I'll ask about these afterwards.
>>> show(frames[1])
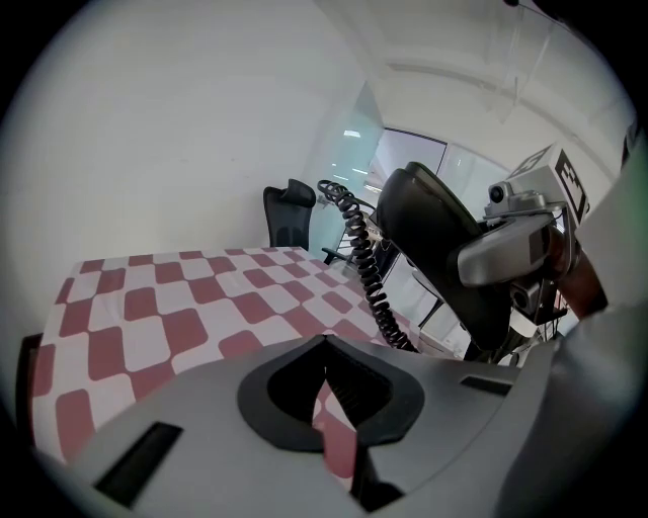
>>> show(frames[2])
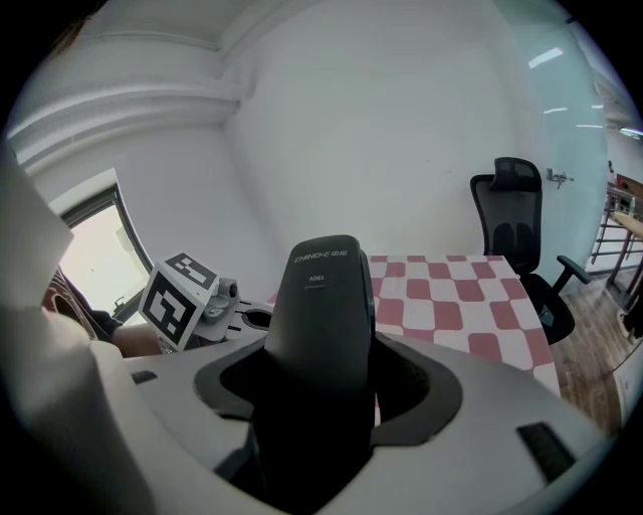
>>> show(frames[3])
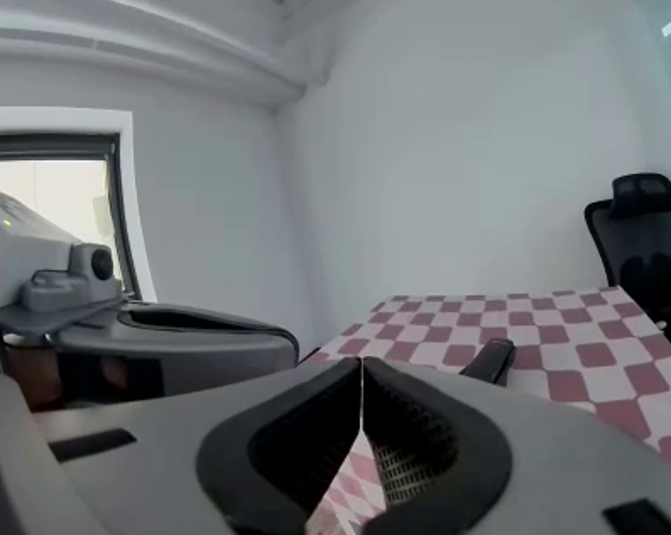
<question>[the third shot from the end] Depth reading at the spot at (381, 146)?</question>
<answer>Approx. 181 centimeters.</answer>
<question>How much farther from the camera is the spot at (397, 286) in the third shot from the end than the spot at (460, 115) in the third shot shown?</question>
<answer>90 centimeters.</answer>
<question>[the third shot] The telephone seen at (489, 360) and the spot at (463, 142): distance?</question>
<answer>Approx. 113 centimeters.</answer>
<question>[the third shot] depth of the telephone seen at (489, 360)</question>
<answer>Approx. 39 centimeters.</answer>
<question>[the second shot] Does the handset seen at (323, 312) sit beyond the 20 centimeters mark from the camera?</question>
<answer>No.</answer>
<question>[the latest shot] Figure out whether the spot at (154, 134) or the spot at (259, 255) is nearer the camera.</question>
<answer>The spot at (154, 134).</answer>
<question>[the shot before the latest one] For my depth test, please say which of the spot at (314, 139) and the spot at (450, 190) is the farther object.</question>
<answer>The spot at (314, 139).</answer>
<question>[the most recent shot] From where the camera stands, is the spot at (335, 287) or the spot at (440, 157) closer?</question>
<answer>The spot at (440, 157).</answer>
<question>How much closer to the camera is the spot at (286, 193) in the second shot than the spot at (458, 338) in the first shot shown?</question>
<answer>42 centimeters.</answer>
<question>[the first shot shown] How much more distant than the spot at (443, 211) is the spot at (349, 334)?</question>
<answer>Approx. 24 centimeters.</answer>
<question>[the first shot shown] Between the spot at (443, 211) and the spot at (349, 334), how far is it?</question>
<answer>Approx. 31 centimeters.</answer>
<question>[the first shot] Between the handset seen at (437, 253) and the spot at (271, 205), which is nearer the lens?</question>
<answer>The handset seen at (437, 253).</answer>
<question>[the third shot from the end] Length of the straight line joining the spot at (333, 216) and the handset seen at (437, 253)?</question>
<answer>Approx. 177 centimeters.</answer>
